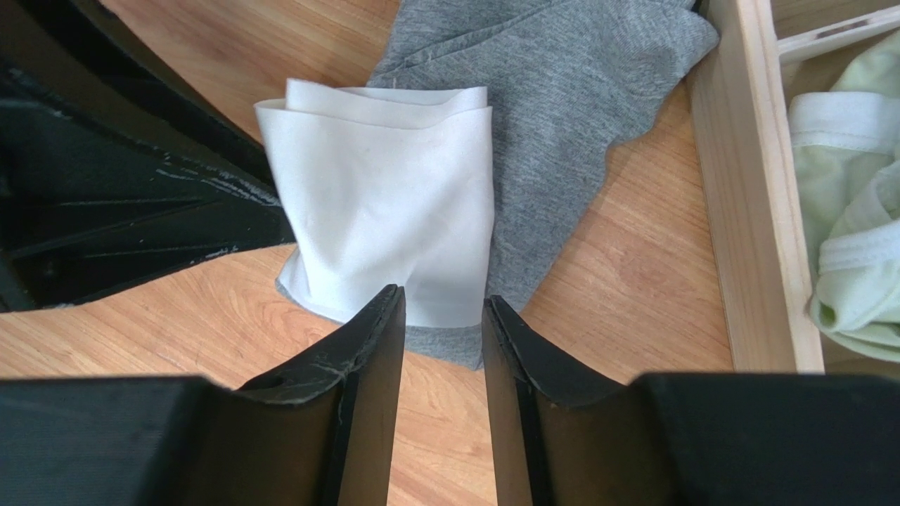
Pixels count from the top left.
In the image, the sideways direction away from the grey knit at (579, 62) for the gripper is left.
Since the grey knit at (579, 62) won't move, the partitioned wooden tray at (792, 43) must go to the left in the image to meet it.
